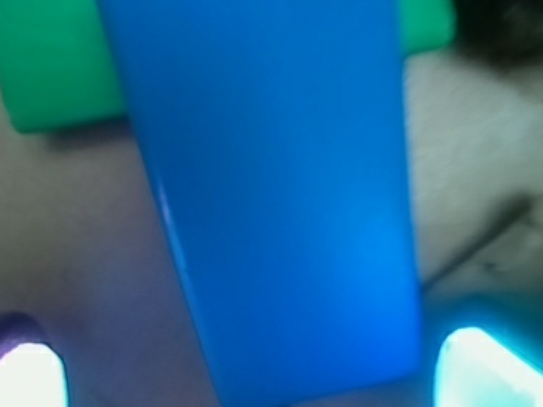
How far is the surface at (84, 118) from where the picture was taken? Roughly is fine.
Estimated at 0.06 m.
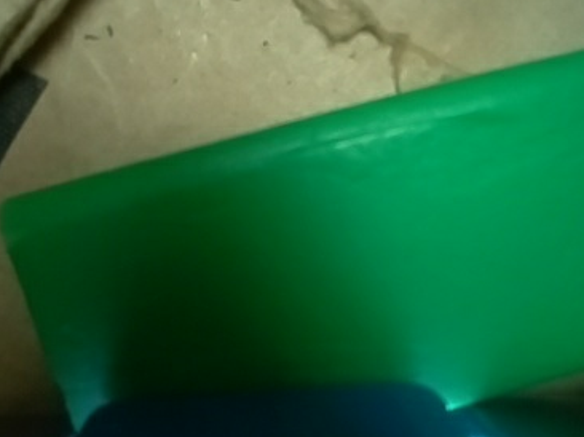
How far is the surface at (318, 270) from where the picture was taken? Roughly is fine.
Estimated at 0.05 m.
